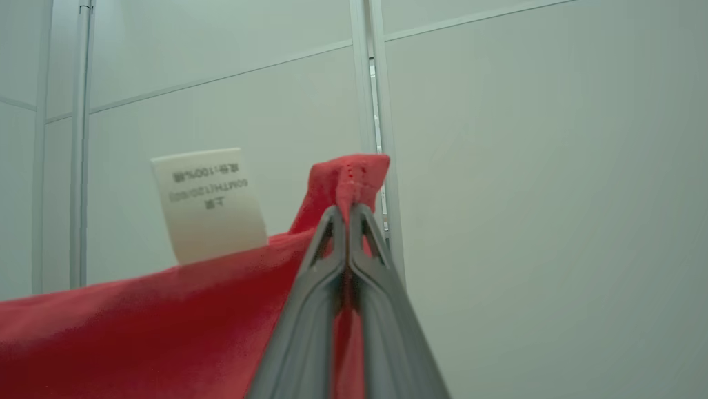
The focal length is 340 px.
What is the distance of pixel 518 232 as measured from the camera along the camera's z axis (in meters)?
0.722

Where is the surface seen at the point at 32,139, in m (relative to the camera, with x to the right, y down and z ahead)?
(-1.010, -0.189, 0.977)

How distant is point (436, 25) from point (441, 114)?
0.221m

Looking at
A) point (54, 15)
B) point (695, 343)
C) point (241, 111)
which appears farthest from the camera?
point (54, 15)

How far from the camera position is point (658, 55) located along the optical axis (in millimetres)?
680

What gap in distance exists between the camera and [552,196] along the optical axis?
71.1 cm

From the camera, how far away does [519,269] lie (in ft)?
2.348

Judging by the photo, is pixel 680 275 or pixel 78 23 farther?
pixel 78 23

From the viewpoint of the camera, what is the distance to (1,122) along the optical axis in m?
0.871

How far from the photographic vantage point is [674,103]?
66.8 centimetres

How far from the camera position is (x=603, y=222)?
685 millimetres

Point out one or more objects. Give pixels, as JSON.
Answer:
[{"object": "garment", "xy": [102, 348]}, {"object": "white care label", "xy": [208, 206]}]

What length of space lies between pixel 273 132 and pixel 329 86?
0.191 metres

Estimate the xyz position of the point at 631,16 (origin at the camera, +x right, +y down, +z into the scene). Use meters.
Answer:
(0.576, -0.379, 0.697)

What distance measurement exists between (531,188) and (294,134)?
22.10 inches

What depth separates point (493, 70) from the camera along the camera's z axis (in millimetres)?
759

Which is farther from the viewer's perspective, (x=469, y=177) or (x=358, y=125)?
(x=358, y=125)

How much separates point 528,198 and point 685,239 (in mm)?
282
